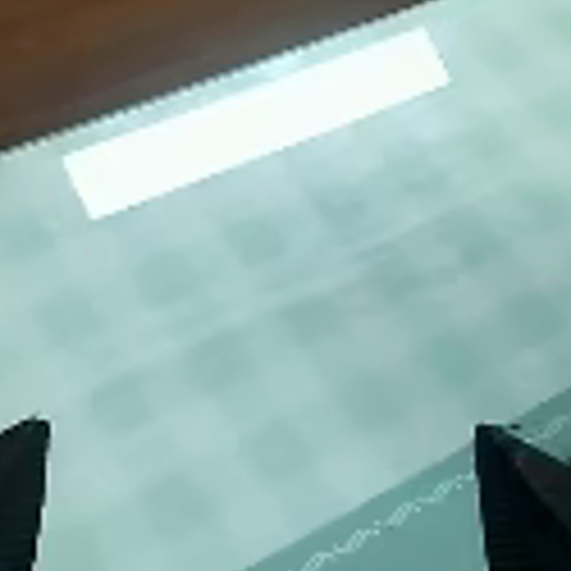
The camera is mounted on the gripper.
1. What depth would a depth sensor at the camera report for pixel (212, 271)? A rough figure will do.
804 millimeters
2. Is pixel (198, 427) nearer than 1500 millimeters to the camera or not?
yep
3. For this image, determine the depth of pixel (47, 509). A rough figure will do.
686 millimeters
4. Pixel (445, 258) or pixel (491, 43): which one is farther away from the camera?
pixel (491, 43)
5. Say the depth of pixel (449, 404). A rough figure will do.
770 millimeters
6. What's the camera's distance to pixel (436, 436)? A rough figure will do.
755 millimeters
